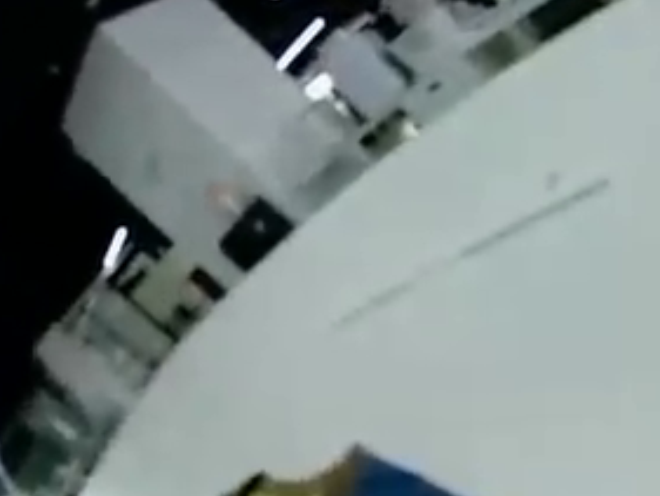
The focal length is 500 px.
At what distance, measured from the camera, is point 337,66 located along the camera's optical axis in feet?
7.958

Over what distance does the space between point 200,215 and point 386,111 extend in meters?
1.411

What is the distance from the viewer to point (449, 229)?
1.372 ft

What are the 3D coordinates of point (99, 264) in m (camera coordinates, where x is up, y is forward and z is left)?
(-0.094, 5.479, 2.781)

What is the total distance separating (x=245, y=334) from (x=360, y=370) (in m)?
0.504

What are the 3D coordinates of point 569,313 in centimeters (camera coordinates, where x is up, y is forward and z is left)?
(-2.9, 21.0, -11.2)

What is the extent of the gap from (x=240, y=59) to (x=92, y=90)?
1026 millimetres

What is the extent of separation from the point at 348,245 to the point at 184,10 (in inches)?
123.54

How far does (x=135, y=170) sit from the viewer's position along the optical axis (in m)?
3.187

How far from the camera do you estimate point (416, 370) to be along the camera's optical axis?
11.19 inches

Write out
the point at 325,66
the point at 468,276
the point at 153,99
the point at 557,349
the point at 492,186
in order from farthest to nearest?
the point at 153,99, the point at 325,66, the point at 492,186, the point at 468,276, the point at 557,349

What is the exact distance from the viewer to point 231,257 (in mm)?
2974

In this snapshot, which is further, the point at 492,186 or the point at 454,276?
the point at 492,186

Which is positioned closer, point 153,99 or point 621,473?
point 621,473

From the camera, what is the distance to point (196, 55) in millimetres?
2988

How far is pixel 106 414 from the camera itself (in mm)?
4993

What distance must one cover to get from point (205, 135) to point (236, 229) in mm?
590

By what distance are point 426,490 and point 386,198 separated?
0.579 meters

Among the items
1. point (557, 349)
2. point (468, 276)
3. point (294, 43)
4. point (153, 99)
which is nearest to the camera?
point (557, 349)

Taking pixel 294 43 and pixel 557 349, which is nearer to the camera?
pixel 557 349

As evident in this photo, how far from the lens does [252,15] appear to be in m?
4.667

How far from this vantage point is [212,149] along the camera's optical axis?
112.21 inches

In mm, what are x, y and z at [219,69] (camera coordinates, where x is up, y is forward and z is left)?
(1183, 3065, 761)
